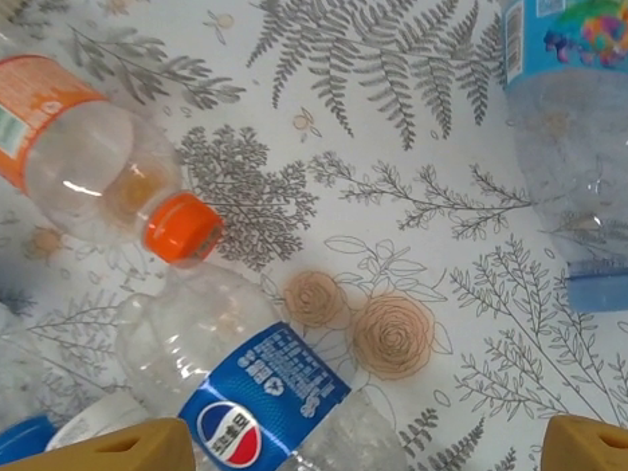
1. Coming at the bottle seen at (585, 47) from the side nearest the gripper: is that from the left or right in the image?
Left
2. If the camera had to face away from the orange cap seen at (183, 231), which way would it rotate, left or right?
Right
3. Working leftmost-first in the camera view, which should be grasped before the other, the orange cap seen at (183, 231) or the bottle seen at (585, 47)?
The orange cap
